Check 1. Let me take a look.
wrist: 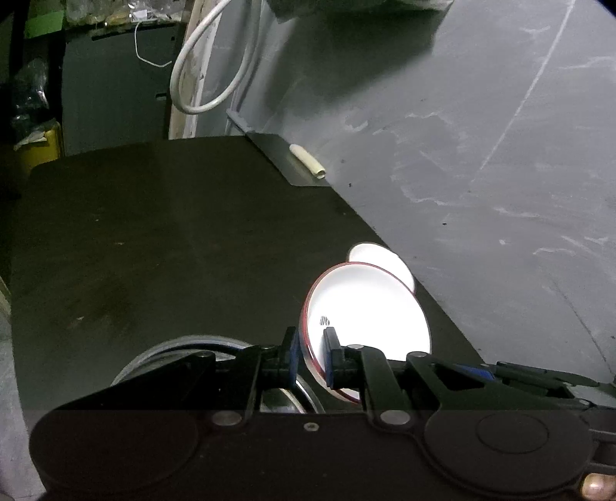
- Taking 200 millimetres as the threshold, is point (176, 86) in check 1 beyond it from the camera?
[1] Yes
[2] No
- 1
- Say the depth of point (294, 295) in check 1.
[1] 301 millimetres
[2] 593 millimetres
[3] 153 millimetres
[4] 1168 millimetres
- 1
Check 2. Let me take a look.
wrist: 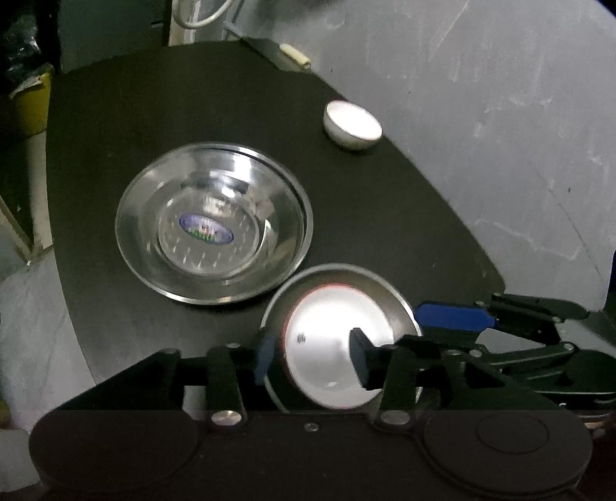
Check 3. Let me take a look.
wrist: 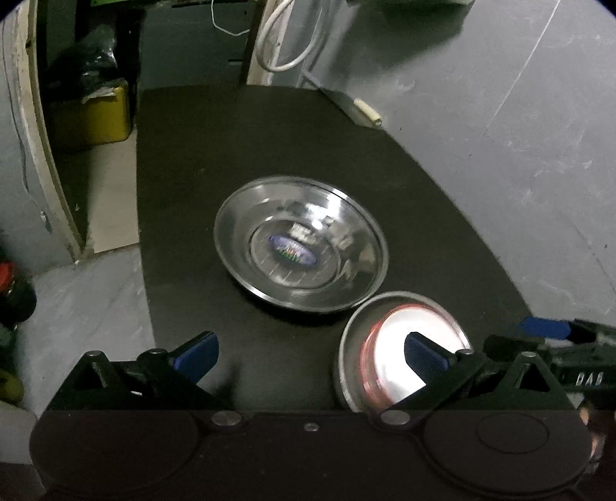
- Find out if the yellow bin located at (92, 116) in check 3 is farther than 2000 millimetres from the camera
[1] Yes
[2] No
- 2
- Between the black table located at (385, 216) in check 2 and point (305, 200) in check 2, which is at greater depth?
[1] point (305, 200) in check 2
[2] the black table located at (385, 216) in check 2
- 2
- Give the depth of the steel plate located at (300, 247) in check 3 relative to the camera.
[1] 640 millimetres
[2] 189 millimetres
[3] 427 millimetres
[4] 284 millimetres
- 4
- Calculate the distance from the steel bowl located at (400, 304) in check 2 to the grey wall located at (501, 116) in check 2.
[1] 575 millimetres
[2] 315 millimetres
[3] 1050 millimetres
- 2
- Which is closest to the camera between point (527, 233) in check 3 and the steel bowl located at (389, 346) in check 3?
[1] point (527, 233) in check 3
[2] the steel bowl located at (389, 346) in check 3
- 2
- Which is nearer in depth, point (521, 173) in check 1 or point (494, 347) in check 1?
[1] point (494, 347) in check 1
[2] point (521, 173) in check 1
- 2
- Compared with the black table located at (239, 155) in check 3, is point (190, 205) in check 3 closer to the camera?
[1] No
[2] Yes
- 2
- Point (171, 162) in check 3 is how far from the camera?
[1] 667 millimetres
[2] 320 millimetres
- 2
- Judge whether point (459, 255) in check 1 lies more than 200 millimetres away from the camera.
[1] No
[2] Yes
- 2
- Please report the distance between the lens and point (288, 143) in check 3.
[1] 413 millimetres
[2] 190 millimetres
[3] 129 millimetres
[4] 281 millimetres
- 1
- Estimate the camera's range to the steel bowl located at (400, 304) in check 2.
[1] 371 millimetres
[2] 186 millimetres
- 2
